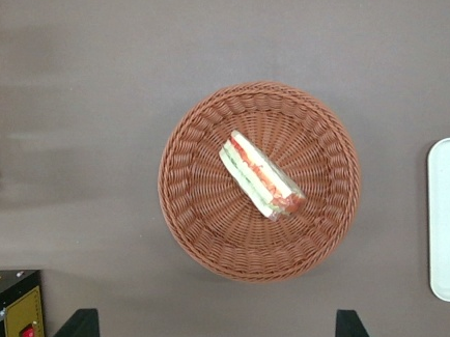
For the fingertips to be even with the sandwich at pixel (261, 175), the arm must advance 38.7 centimeters.
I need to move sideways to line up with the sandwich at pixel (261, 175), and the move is 2.9 centimeters to the right.
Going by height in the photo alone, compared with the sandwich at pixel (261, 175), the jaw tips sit lower.
